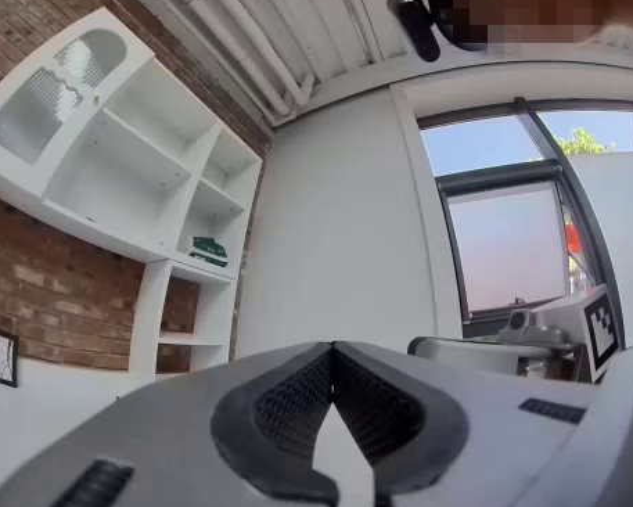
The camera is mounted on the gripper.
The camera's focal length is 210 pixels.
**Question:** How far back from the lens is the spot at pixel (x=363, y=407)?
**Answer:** Maybe 8.1 cm.

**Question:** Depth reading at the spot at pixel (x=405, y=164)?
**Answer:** Depth: 103.5 cm.

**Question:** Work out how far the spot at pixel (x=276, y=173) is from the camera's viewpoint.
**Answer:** Its depth is about 151.3 cm.

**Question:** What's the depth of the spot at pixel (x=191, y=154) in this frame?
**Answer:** Somewhere near 82.9 cm.

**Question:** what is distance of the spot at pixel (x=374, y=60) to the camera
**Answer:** 122.4 cm from the camera.

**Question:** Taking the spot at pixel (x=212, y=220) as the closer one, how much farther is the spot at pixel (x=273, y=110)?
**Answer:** Roughly 36.9 cm.

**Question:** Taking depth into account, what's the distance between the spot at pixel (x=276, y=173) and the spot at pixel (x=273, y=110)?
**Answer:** 52.0 cm or so.

